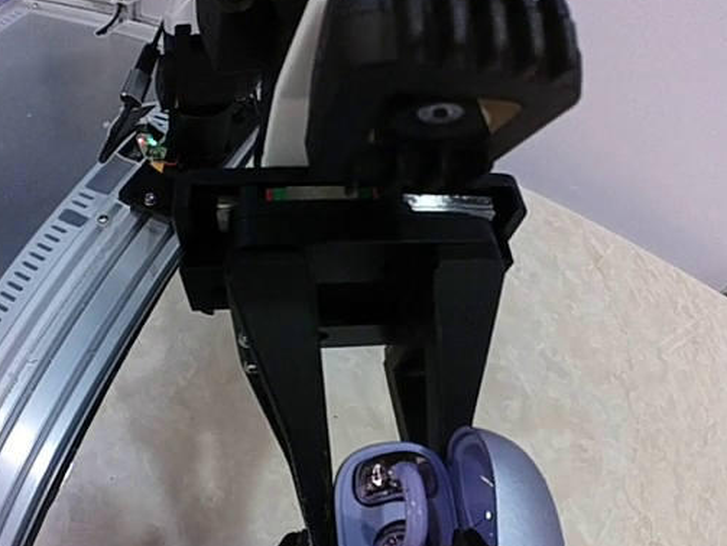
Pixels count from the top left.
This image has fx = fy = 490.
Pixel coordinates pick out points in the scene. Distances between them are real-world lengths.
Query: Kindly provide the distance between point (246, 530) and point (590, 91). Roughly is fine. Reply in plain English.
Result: My estimate is 0.57 m.
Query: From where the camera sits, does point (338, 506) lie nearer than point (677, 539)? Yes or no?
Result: yes
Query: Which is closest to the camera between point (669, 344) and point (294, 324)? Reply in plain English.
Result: Point (294, 324), it seems.
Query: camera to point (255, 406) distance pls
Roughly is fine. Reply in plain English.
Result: The depth is 0.35 m.
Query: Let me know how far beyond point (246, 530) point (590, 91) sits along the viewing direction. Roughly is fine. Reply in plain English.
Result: About 0.22 m further away.
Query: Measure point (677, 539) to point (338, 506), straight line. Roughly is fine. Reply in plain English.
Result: Roughly 0.46 m.
